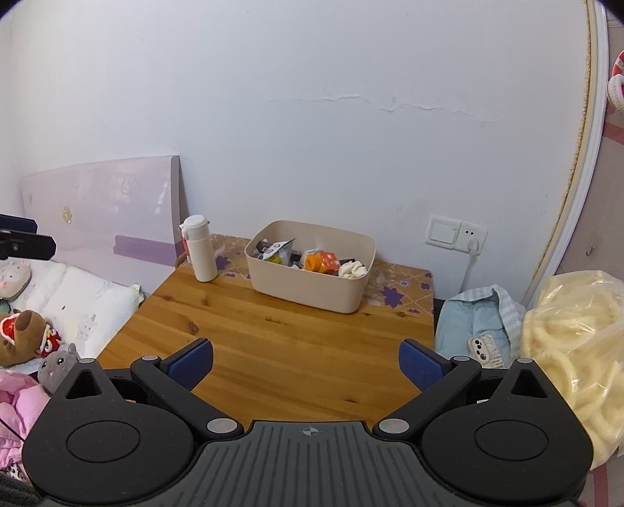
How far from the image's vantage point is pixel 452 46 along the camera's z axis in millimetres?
467

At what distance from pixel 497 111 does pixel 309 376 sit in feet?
2.478

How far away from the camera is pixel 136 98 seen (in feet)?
2.355

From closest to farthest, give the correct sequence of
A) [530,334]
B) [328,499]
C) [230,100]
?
[328,499]
[530,334]
[230,100]

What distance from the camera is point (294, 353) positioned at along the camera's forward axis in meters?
0.560

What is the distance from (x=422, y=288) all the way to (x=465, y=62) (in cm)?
60.2

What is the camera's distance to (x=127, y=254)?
3.173ft

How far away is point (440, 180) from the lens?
2.172ft

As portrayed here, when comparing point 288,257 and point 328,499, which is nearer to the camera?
point 328,499

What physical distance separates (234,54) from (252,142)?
272mm

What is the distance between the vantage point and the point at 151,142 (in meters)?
0.801

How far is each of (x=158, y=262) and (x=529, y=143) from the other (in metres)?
1.227

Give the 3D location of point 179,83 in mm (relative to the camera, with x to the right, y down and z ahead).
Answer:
(-408, -565, 670)

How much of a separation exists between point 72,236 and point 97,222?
293mm

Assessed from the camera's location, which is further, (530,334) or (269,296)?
(269,296)

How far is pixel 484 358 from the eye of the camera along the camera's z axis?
541 millimetres

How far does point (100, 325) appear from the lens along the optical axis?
896mm

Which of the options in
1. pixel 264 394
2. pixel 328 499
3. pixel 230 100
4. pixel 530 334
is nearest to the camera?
pixel 328 499

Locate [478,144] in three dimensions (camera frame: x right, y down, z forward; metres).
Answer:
(0.415, -0.310, 0.584)

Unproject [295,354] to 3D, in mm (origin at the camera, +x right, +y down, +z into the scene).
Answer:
(-36, 174, 558)

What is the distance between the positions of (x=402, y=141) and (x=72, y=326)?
1.391 meters

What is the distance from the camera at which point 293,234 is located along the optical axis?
783mm

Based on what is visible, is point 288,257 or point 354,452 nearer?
point 354,452
